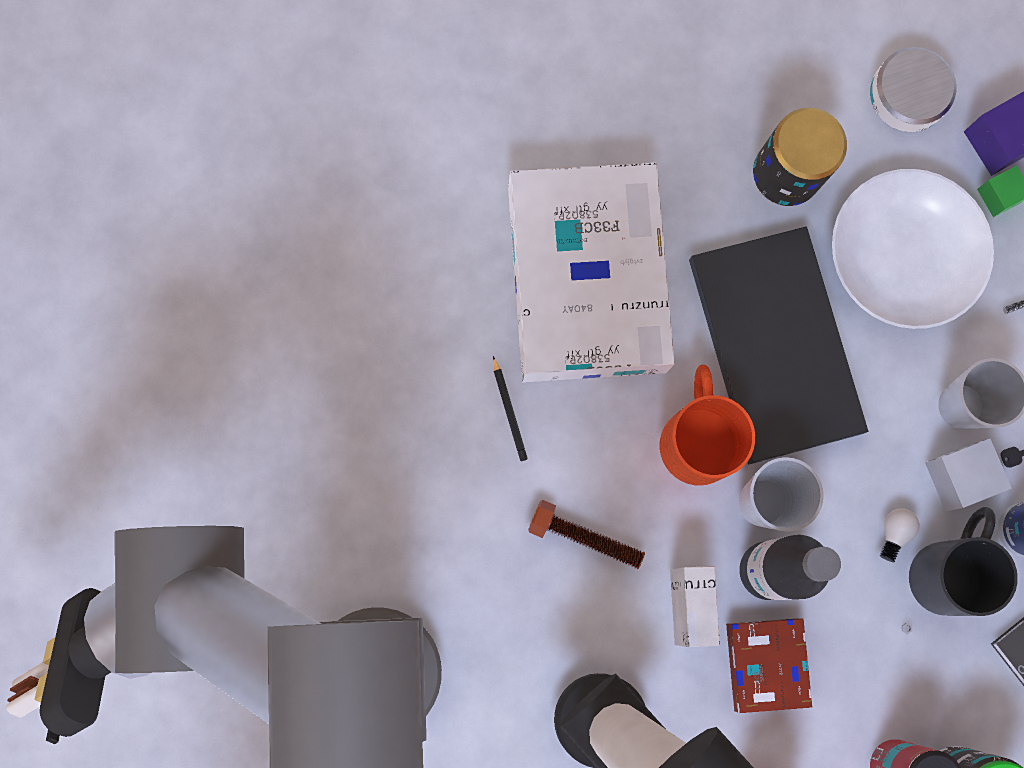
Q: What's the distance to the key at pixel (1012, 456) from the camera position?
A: 160 centimetres
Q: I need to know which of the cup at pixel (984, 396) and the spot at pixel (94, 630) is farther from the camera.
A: the cup at pixel (984, 396)
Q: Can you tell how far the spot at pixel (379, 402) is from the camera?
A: 158 centimetres
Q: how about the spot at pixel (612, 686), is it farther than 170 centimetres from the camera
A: no
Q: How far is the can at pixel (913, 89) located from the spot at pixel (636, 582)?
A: 59 centimetres
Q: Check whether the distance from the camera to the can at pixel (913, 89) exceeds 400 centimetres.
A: no
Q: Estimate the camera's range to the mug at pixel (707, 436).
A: 159 centimetres
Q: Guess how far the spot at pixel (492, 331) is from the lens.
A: 160 centimetres
